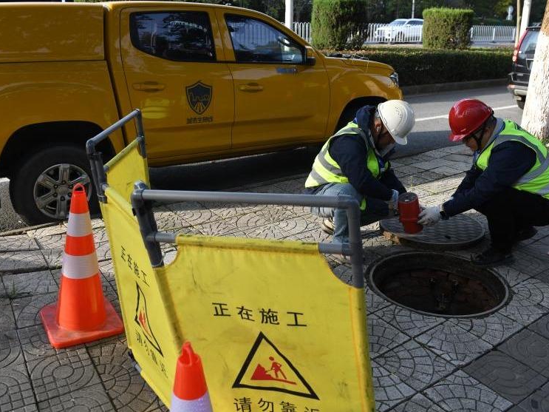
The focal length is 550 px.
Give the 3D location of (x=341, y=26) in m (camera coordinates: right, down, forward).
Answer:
(1.91, -5.07, 15.59)

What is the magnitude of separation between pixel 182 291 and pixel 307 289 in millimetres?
502

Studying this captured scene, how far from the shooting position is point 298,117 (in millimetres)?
6121

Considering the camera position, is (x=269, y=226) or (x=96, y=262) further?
(x=269, y=226)

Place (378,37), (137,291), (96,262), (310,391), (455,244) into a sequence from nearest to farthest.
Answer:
(310,391), (137,291), (96,262), (455,244), (378,37)

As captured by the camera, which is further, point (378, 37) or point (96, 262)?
point (378, 37)

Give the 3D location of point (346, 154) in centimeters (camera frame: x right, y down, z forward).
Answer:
(50, -36, 382)

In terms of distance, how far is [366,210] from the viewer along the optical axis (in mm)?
4208

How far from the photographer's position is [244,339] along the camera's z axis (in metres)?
2.07

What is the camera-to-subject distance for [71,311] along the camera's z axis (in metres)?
3.13

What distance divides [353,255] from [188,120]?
153 inches

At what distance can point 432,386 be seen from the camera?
277 centimetres

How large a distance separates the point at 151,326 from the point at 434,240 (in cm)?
275

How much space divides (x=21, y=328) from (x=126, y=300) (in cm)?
95

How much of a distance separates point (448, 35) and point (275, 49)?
49.0 ft

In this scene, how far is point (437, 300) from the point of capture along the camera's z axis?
4.11 m

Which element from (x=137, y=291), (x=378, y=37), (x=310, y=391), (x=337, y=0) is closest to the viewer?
(x=310, y=391)

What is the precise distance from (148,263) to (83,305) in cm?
124

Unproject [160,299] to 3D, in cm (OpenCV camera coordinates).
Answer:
(-44, 37, 213)

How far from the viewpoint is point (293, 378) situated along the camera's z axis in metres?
2.07

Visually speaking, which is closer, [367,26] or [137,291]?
[137,291]

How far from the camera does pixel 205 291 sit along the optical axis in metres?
2.01

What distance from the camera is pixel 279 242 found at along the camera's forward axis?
178cm
